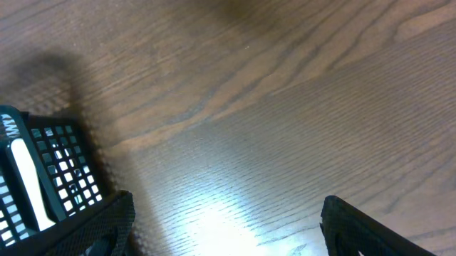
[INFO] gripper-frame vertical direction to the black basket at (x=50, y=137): Down
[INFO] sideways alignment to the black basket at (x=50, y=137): Left 17 centimetres
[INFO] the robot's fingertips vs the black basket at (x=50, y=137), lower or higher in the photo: Lower
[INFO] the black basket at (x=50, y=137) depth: 22 centimetres
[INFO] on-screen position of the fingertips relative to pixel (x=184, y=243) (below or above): Above
